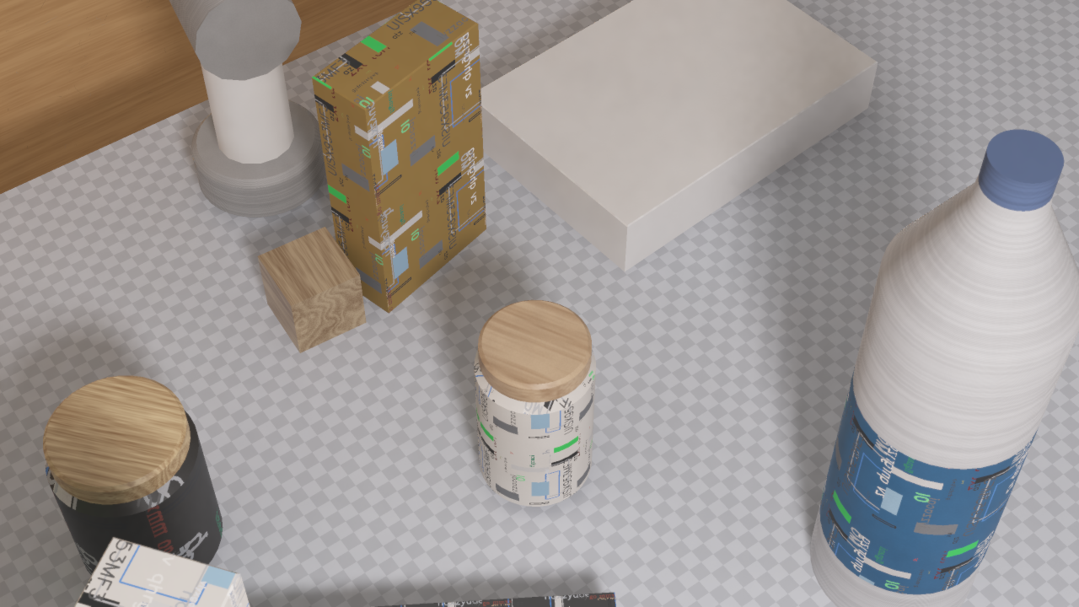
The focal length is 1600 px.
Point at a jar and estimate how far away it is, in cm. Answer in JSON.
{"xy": [534, 402], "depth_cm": 81.2}
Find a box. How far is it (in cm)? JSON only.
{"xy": [669, 114], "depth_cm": 102.8}
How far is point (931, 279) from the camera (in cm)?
66.4
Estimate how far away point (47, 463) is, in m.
0.786
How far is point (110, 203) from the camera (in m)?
1.037
